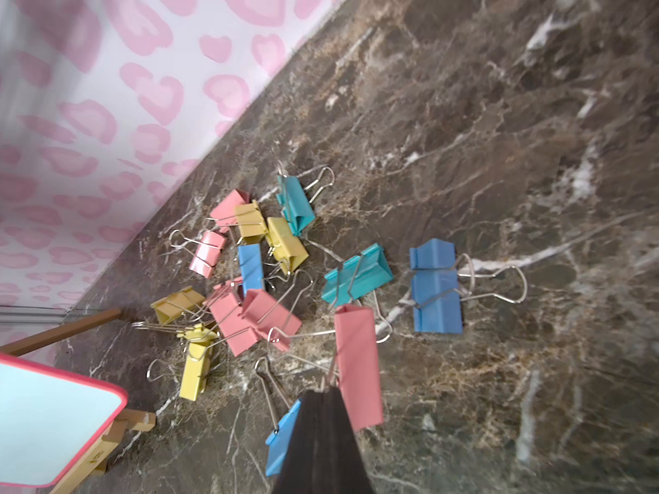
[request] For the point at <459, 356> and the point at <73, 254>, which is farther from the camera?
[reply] point at <73, 254>
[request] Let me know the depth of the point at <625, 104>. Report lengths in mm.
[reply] 149
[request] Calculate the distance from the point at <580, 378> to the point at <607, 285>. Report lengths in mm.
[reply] 43
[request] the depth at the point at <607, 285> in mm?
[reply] 139
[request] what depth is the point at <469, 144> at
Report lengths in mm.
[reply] 189
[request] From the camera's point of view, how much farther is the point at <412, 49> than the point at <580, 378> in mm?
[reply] 92
